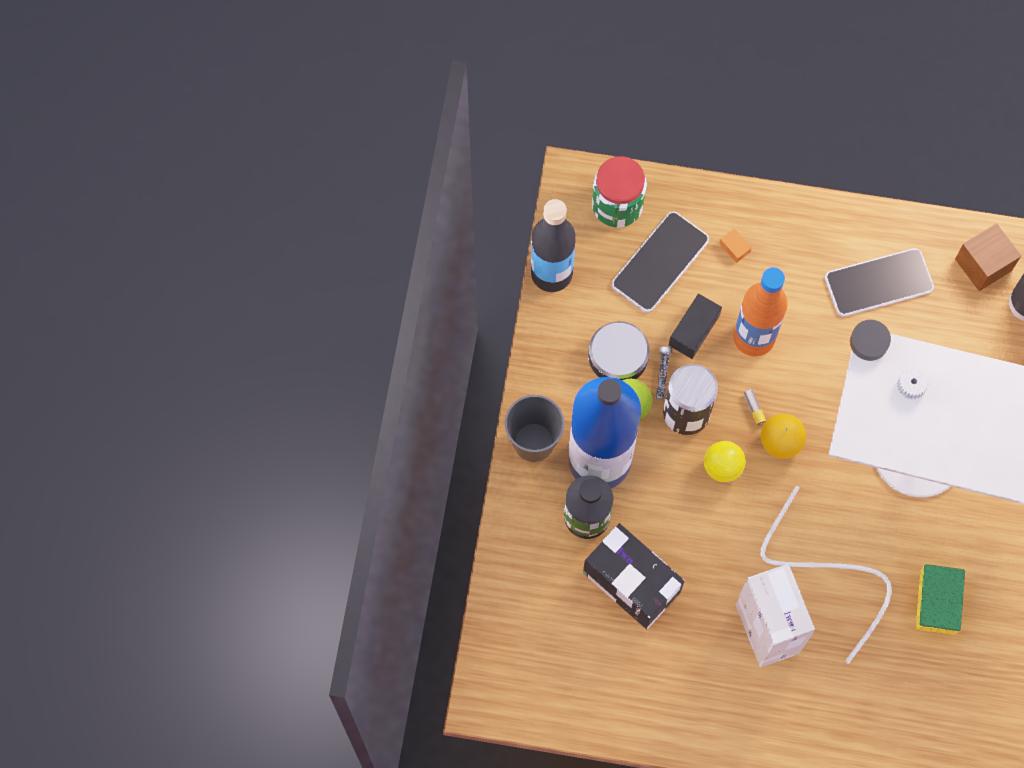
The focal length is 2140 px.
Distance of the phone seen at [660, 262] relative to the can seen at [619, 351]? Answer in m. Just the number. 0.16
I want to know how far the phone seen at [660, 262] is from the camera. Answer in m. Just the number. 3.06
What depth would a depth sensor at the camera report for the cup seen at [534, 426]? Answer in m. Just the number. 2.99
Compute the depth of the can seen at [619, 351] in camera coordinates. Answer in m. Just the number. 2.99
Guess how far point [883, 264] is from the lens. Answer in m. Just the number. 3.06
